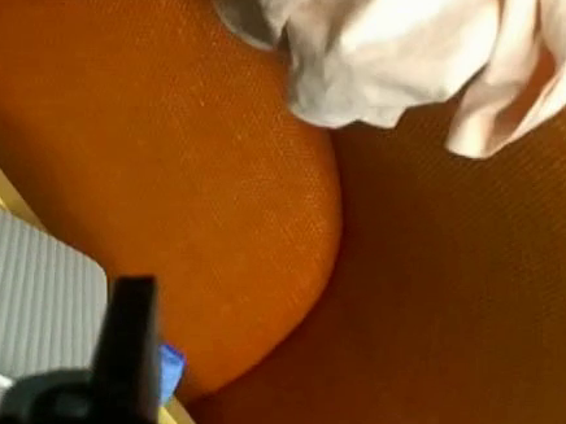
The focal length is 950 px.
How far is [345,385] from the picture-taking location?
3.161 ft

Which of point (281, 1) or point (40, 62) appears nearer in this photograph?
point (281, 1)

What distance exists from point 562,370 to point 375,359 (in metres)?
0.25

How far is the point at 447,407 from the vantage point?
2.785 ft

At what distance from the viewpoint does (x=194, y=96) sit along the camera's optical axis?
0.88 metres

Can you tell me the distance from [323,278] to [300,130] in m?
0.18

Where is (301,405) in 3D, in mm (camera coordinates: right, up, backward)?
(19, -202, -994)

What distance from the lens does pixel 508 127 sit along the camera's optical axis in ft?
1.65

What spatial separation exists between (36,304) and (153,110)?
411mm

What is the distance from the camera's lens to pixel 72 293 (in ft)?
1.75

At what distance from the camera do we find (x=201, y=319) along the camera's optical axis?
101.5 centimetres

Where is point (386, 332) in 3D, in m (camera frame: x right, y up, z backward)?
(0.099, -0.117, -0.926)

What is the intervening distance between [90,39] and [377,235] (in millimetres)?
324

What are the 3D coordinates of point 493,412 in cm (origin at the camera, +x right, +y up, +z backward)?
(17.5, -16.8, -80.1)

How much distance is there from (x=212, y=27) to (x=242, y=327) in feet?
1.12

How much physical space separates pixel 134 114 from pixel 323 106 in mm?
386

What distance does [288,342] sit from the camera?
1.04 m

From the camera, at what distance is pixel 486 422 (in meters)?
0.81

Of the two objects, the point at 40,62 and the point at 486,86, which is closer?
the point at 486,86

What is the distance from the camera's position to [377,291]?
940mm
